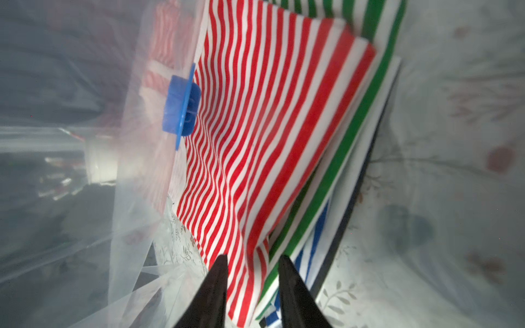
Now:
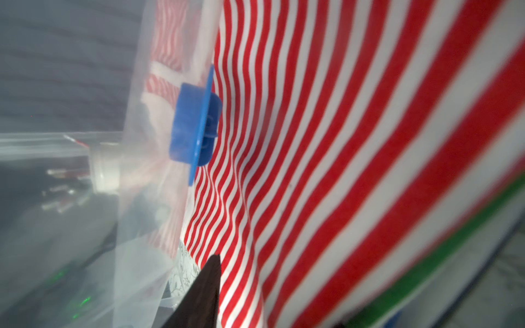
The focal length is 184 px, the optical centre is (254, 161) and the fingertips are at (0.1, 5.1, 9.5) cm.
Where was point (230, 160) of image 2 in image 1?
[209, 136]
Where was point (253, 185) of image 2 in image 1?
[228, 151]
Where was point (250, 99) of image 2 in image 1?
[228, 89]
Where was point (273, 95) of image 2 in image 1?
[243, 85]
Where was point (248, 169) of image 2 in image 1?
[224, 140]
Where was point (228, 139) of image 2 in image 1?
[208, 121]
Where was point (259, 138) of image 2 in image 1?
[233, 117]
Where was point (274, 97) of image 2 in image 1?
[243, 87]
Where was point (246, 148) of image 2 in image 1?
[222, 125]
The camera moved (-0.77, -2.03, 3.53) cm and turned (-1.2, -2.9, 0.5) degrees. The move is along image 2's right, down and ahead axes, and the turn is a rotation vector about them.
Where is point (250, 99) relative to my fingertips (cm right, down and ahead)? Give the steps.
Same point in image 1: (228, 89)
Lens distortion: small, but non-square pixels can throw off triangulation
Depth ≈ 12.9 cm
Right of the camera ≈ -0.3 cm
Down from the camera ≈ -4.0 cm
From the fingertips = (right, down, depth) - fingertips = (-0.3, -4.0, 12.9) - (0.1, 5.1, 9.5) = (-0.4, -9.1, 3.4) cm
Would closing now pinch that exact spot? no
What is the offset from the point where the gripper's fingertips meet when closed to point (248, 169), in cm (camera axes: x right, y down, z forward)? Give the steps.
Same point in image 1: (224, 140)
Lens distortion: small, but non-square pixels can throw off triangulation
Depth ≈ 13.1 cm
Right of the camera = (x - centre x) × depth / focal length = (248 - 254) × 13.1 / 184 = -0.4 cm
Down from the camera = (y - centre y) × depth / focal length = (169 - 161) × 13.1 / 184 = 0.6 cm
From the fingertips = (right, down, depth) - fingertips = (-0.4, 0.6, 13.1) - (0.1, 5.1, 9.5) = (-0.5, -4.5, 3.6) cm
Would closing now pinch that exact spot? no
